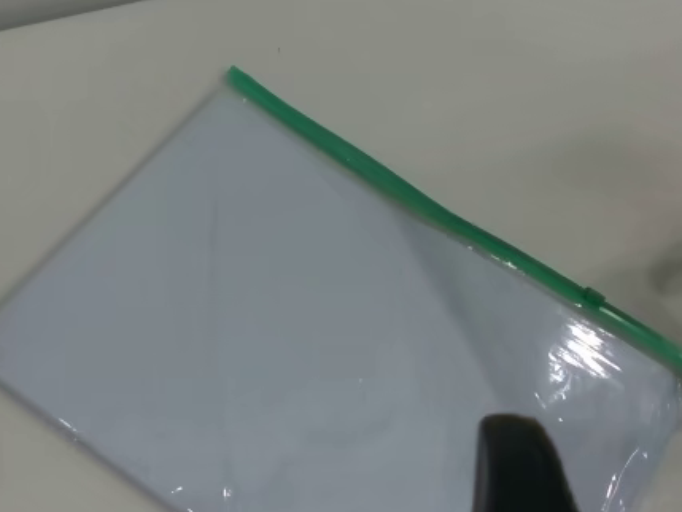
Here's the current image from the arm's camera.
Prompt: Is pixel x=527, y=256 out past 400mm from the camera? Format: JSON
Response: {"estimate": true}

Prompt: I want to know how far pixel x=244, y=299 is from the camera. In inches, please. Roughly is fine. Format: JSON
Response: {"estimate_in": 19}

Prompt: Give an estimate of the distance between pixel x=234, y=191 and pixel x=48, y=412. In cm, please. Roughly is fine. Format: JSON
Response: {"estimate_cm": 15}

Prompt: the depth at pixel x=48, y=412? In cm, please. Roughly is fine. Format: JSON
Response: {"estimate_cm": 44}

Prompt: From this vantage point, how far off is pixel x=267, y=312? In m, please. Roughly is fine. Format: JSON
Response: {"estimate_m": 0.49}

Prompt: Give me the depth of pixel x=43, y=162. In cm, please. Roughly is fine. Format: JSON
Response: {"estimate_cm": 50}

